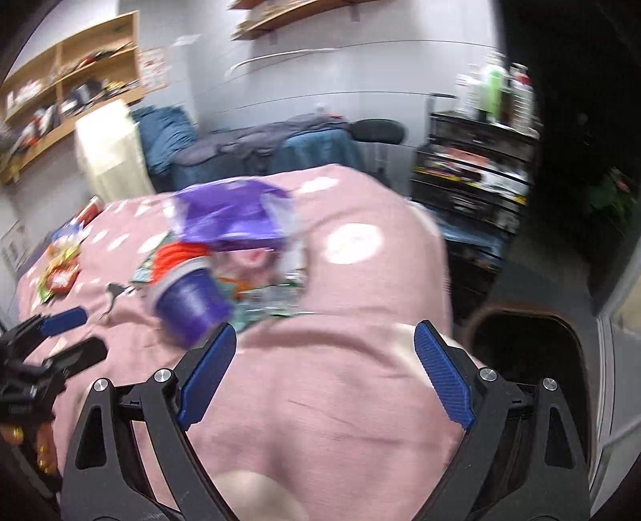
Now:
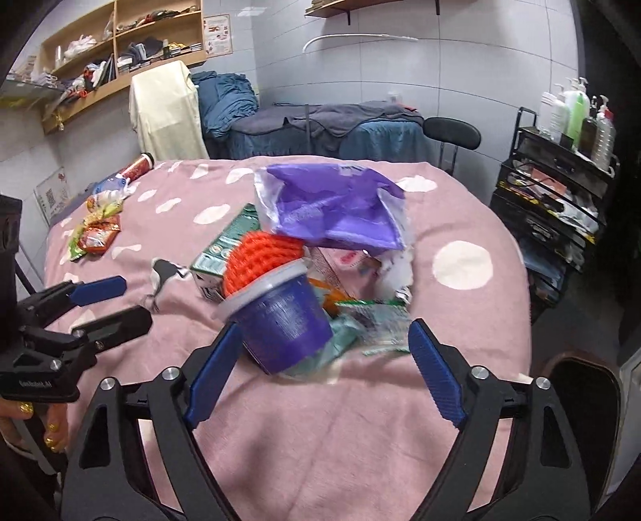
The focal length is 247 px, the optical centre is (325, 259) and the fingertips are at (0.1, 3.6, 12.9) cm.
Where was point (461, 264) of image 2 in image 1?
[351, 242]
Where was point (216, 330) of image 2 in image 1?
[154, 326]
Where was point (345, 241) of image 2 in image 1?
[236, 240]
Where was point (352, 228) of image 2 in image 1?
[241, 229]
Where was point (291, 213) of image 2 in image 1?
[195, 225]
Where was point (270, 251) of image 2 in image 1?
[177, 255]
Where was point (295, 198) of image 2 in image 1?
[200, 214]
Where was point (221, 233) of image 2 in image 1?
[151, 253]
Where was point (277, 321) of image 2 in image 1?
[182, 304]
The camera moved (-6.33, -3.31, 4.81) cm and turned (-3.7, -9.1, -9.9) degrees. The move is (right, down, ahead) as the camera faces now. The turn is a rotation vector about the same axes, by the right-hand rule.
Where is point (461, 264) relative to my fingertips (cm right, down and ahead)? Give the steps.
Same point in image 1: (351, 242)
Lens distortion: too large to triangulate
Depth by eye ≈ 22.8 cm
Right of the camera ≈ 14.1 cm
Down from the camera ≈ 0.5 cm
Offset = (right, down, depth) − fingertips = (14.1, 0.5, 22.8) − (0.1, 3.6, 12.9) = (14.0, -3.1, 9.9) cm
Between the fingers? no
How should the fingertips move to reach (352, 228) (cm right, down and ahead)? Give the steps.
Same point in image 1: (241, 229)
Lens distortion: too large to triangulate
Depth by eye ≈ 20.7 cm
Right of the camera = (x − centre x) × depth ÷ focal length = (352 − 325) × 20.7 ÷ 247 = 2.3 cm
Down from the camera = (y − centre y) × depth ÷ focal length = (228 − 259) × 20.7 ÷ 247 = -2.6 cm
Offset = (right, down, depth) − fingertips = (2.3, -2.6, 20.7) − (0.1, 3.6, 12.9) = (2.2, -6.2, 7.8) cm
Between the fingers? no
